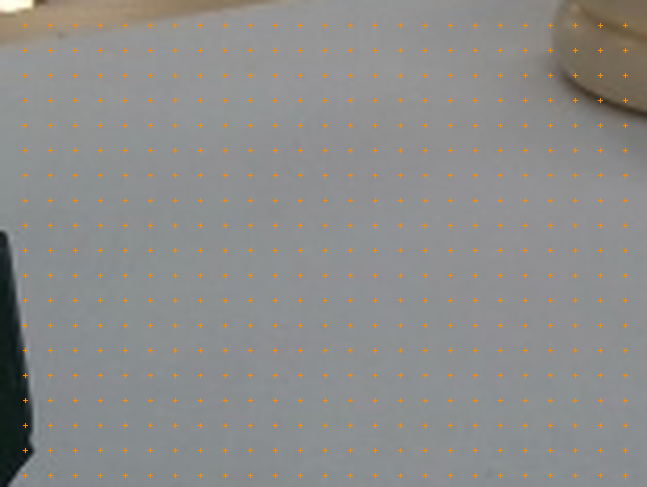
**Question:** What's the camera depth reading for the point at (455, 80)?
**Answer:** 39.3 cm

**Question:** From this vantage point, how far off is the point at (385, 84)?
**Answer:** 39.0 cm

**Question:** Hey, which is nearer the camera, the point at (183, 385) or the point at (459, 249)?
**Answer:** the point at (183, 385)

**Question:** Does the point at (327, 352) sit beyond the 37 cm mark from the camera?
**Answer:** no

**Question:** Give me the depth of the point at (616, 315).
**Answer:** 26.0 cm

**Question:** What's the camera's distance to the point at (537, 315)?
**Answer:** 26.0 cm

